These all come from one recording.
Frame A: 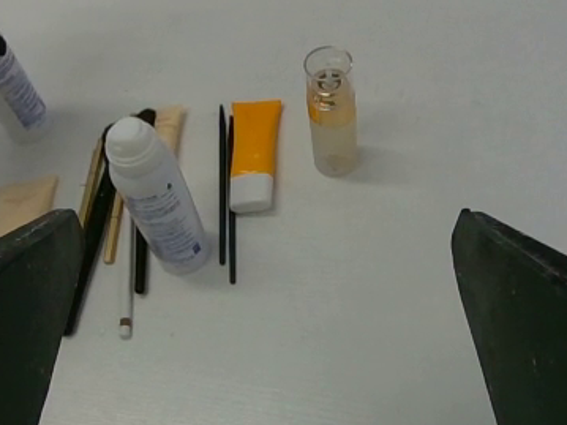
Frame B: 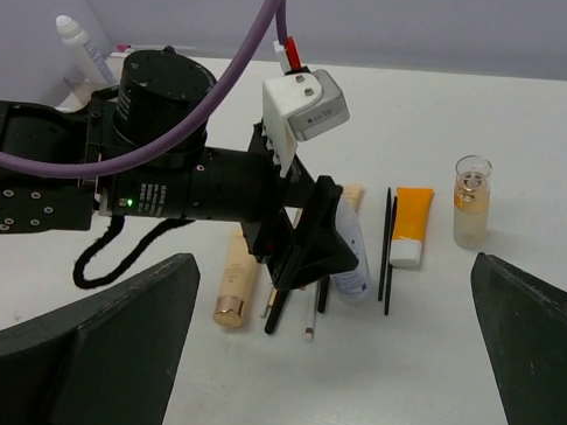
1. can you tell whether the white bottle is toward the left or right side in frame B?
Left.
